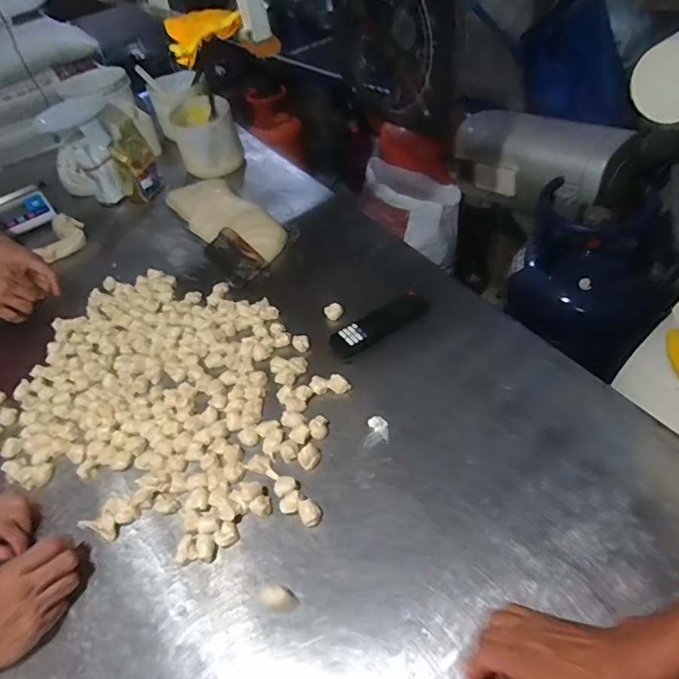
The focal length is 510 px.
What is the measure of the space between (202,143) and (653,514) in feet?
3.647

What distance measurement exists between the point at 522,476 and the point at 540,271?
0.560m

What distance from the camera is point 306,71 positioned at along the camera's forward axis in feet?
7.454

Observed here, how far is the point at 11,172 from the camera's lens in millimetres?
1374

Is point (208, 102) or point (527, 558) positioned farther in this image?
point (208, 102)

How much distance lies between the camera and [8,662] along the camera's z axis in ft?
1.753

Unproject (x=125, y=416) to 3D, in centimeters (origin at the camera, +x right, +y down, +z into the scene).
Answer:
(-31.5, 11.4, 74.4)

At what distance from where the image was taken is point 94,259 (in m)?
1.088

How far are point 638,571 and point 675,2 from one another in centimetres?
99.8

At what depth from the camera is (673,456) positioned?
22.95 inches

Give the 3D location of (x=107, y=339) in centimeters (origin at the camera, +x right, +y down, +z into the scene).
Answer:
(-40.5, -0.1, 88.1)

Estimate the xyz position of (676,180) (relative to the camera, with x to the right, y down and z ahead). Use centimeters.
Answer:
(93.1, -44.0, 139.6)

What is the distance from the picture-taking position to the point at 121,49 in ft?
7.716

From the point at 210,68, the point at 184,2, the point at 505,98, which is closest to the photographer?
the point at 184,2

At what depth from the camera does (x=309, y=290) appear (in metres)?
0.881

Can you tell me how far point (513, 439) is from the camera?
630 millimetres

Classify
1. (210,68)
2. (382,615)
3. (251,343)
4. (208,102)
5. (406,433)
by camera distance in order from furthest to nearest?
(210,68) > (208,102) > (251,343) > (406,433) > (382,615)

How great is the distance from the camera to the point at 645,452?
0.593 meters

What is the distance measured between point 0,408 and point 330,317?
54.2 cm

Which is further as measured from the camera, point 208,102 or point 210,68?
point 210,68

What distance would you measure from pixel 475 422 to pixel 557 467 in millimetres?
109

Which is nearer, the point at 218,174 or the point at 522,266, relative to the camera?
the point at 522,266

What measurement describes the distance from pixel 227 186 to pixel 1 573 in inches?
34.88
